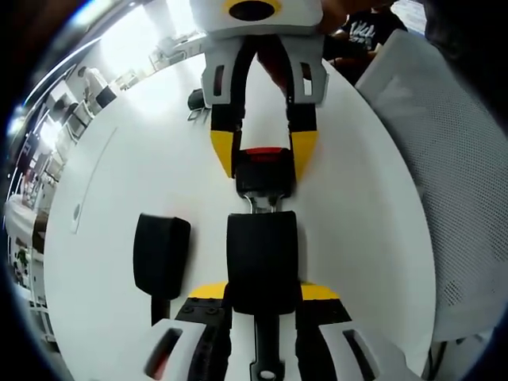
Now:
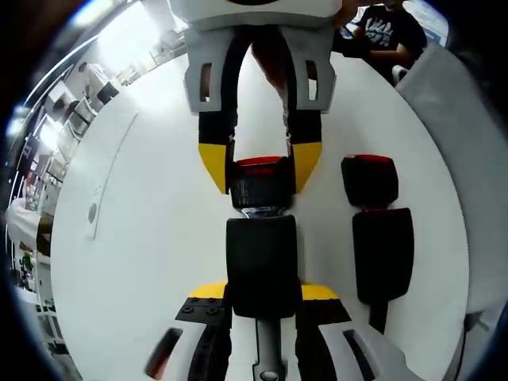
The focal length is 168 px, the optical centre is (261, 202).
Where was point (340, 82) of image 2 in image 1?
hidden
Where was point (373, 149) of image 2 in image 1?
hidden
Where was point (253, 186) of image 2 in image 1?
moved
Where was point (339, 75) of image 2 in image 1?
hidden
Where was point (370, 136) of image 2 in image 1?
hidden
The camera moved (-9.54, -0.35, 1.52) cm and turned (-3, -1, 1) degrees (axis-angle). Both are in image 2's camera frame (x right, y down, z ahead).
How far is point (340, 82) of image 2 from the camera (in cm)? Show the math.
Match in image 1: hidden, so can't triangulate
Depth ≈ 20.7 cm
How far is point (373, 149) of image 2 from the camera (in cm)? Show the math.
Match in image 1: hidden, so can't triangulate
Depth ≈ 15.5 cm
